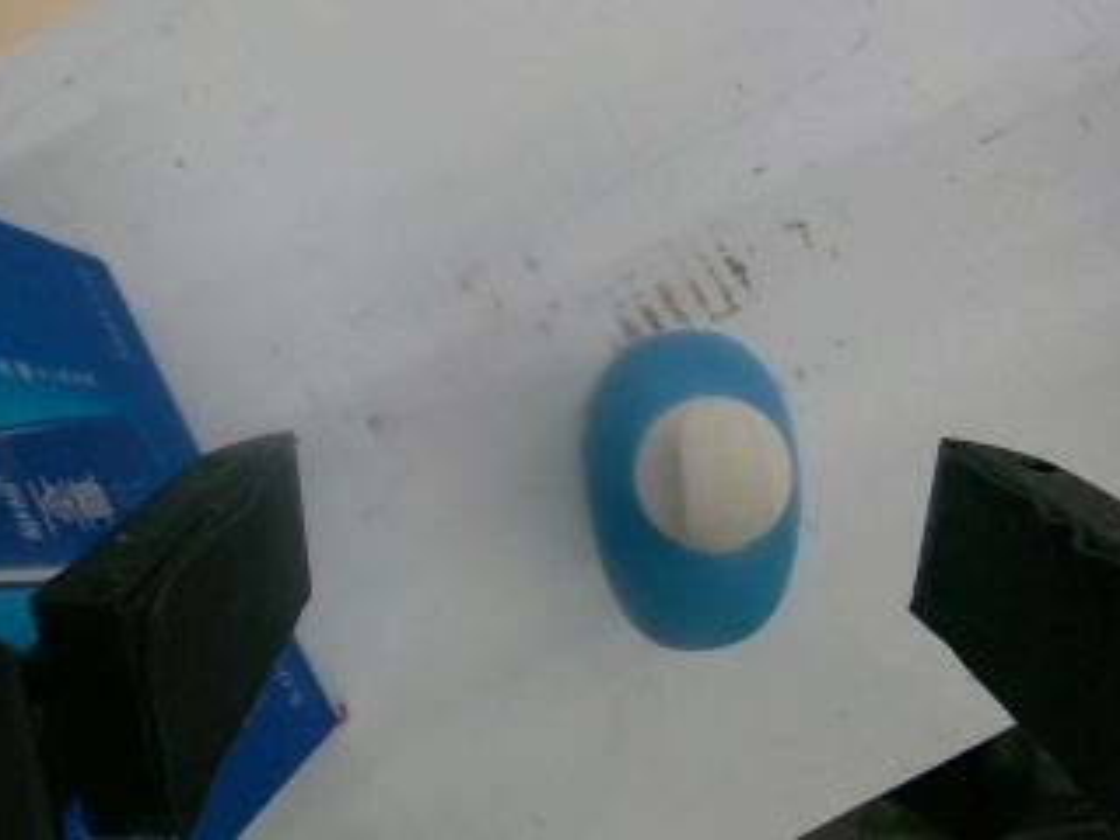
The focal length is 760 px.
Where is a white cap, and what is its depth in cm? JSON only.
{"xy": [715, 467], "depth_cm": 15.0}
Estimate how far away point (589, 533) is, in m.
0.349
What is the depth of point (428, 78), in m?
0.358
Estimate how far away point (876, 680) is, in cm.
34.2
